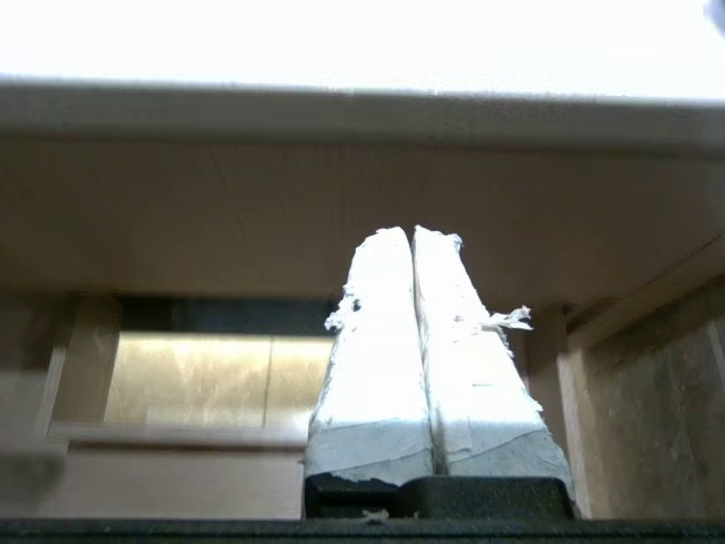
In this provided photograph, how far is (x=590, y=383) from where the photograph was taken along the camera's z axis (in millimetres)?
783

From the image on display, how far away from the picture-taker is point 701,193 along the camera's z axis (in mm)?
351

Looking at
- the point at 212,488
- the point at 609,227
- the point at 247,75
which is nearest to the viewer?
the point at 247,75

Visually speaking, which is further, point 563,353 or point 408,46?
point 563,353

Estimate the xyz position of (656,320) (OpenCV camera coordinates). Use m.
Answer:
(0.376, 0.062, 0.616)

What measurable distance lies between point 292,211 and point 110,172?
5.03 inches

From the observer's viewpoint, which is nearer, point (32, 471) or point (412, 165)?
point (412, 165)

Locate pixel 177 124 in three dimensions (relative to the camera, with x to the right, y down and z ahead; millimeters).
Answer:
(-96, -77, 253)

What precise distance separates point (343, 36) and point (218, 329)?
63.5 centimetres

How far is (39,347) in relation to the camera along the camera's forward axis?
74.2 cm

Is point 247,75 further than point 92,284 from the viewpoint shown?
No

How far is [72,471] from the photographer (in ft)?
2.231

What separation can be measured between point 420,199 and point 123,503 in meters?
0.608

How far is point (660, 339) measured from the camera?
60.7 centimetres

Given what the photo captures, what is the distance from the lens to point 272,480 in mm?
682

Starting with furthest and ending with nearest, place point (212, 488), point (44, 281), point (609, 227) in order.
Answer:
point (212, 488)
point (44, 281)
point (609, 227)

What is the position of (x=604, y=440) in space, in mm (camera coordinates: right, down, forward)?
(366, 254, 731)

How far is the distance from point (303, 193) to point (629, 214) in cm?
25.4

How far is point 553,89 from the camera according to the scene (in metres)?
0.240

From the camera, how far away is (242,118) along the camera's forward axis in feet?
0.818

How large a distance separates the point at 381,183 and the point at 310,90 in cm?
11.5

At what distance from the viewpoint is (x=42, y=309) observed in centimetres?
75.5

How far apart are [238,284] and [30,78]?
33.0 centimetres
